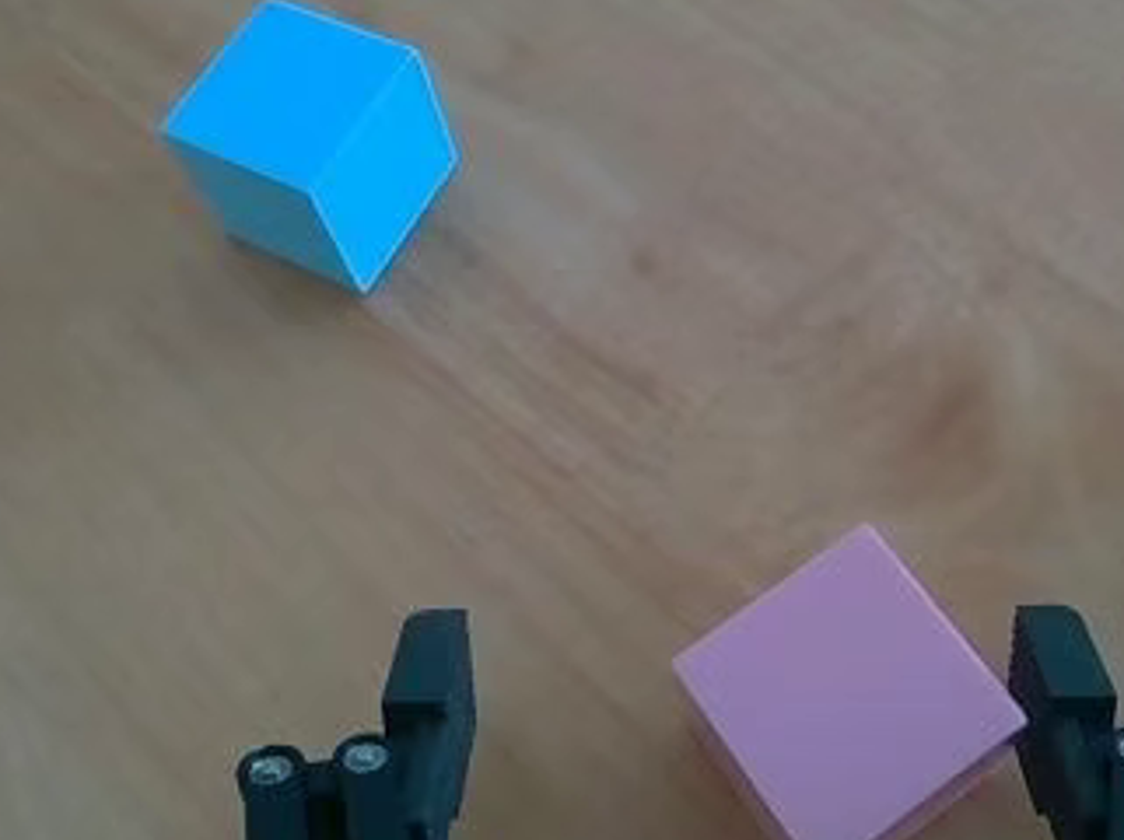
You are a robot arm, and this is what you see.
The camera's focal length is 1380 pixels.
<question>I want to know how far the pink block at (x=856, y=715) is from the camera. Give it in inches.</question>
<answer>6.3 inches.</answer>
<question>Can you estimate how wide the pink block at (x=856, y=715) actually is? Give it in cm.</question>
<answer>3.1 centimeters.</answer>
